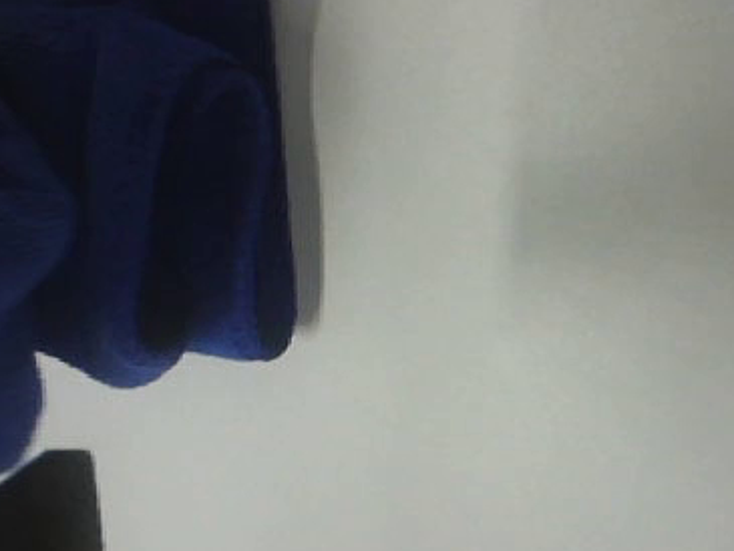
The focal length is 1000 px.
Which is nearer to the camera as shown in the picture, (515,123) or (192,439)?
(515,123)

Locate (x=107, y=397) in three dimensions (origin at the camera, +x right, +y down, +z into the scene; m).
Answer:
(-0.065, 0.030, 0.257)

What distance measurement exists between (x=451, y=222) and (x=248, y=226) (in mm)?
40

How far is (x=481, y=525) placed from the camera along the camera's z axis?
0.215 m

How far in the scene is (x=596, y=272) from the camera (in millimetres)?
187

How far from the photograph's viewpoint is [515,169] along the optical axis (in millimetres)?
190

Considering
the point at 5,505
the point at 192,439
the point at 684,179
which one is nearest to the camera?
the point at 5,505

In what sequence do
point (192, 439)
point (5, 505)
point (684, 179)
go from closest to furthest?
point (5, 505), point (684, 179), point (192, 439)

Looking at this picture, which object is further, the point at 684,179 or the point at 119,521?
the point at 119,521

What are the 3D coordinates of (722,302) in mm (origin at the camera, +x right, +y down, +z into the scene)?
(64, 5, 178)

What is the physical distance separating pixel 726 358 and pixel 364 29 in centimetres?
9.3

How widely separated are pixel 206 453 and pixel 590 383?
0.328ft

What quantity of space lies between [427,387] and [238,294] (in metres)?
0.045

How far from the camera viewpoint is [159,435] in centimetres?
25.2

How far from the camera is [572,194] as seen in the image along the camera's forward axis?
18.6cm

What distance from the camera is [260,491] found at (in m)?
0.242

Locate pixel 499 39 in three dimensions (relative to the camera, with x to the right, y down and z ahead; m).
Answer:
(0.025, -0.044, 0.184)

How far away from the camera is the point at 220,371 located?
0.238 meters

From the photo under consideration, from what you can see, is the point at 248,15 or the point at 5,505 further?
the point at 248,15

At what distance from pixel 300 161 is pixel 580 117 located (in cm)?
6.1

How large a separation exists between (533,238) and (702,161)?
0.035m

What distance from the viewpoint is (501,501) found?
0.211m

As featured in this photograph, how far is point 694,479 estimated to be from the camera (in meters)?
0.189
